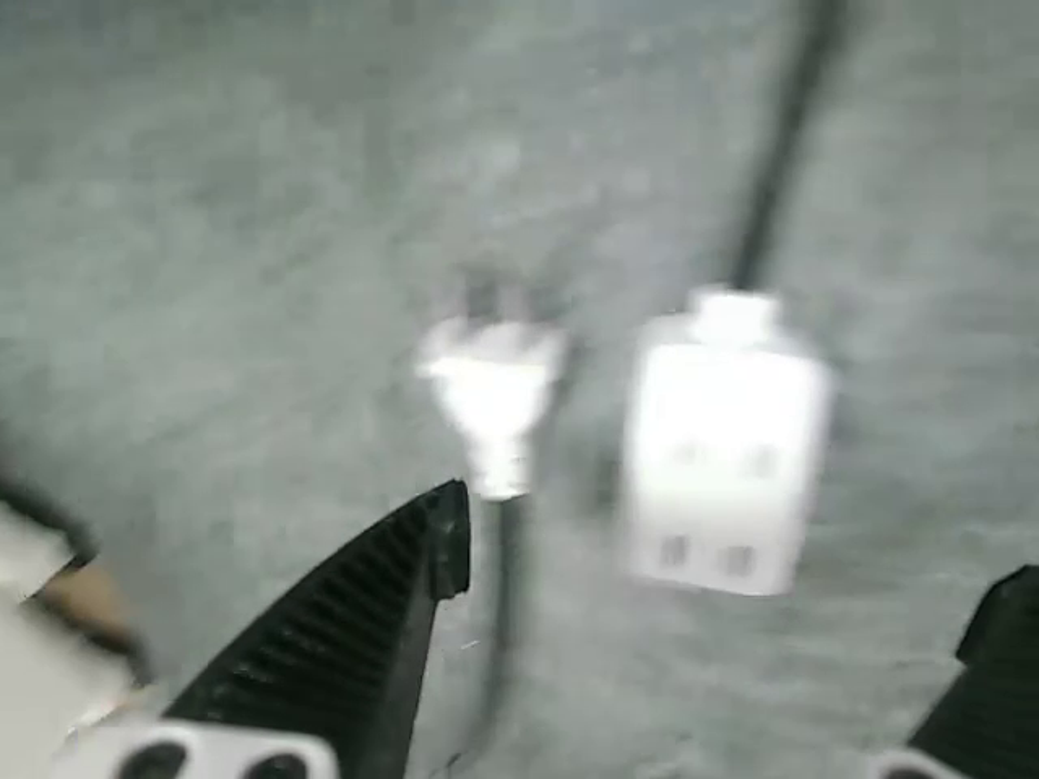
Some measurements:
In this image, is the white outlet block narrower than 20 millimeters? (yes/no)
no

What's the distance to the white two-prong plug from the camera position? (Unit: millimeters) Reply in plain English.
About 145 millimeters.

